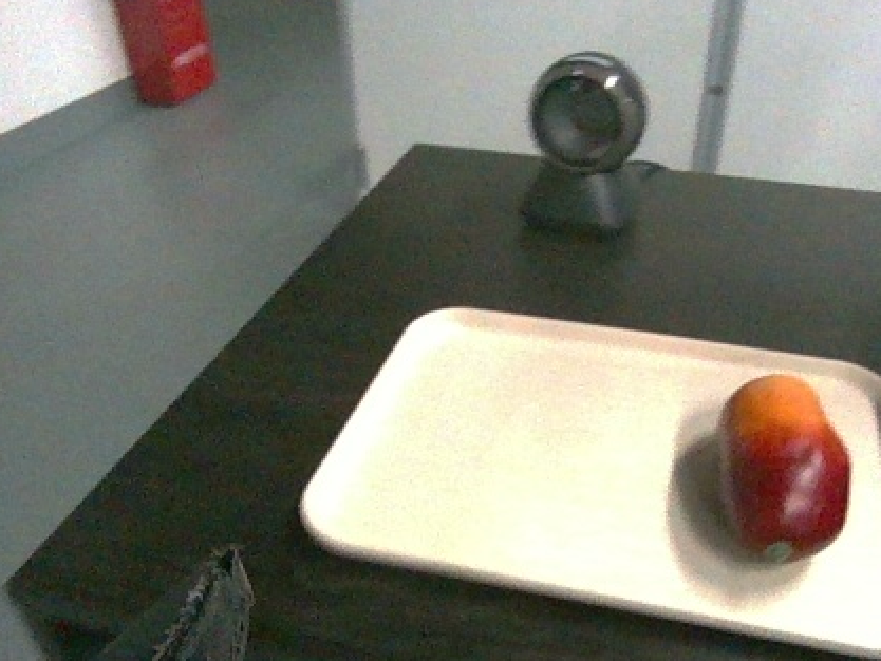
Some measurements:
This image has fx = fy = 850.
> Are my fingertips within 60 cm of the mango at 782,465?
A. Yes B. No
A
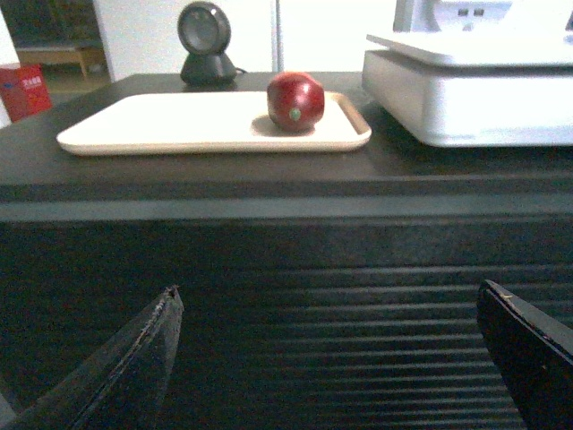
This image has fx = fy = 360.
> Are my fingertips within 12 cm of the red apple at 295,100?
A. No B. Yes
A
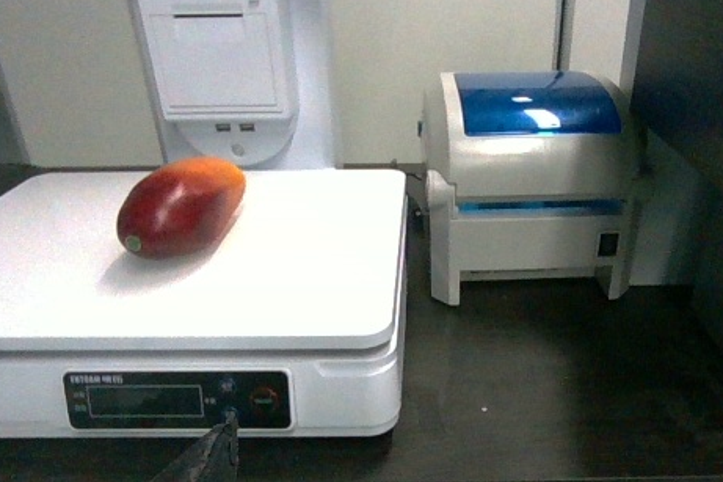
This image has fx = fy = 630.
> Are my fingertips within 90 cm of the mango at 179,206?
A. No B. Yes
B
